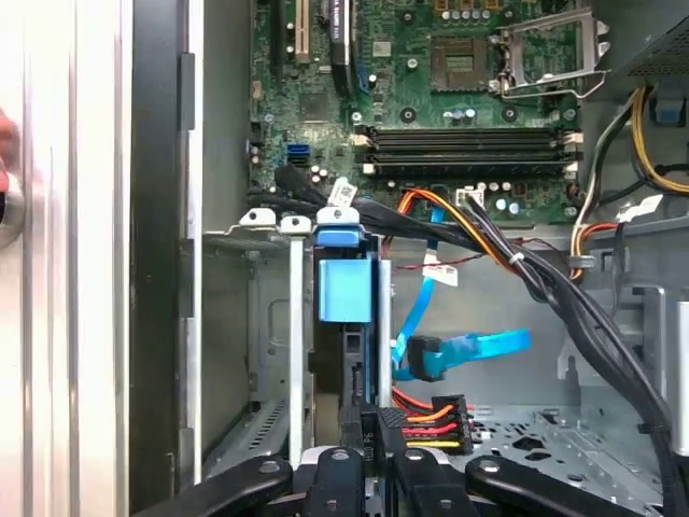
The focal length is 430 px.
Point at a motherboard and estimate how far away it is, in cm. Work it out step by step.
Pixel: (374, 94)
Opposite edges: (252, 113), (577, 113)
Apparent size = 577 - 252 = 325 px
Real size ≈ 24.1 cm
Depth = focal length × real size / apparent size = 430 × 24.1 / 325 = 31.9 cm
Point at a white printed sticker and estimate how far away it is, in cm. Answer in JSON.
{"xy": [434, 266], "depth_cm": 28.3}
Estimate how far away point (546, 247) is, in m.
0.311
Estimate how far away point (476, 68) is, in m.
0.316
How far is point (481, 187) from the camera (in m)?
0.310
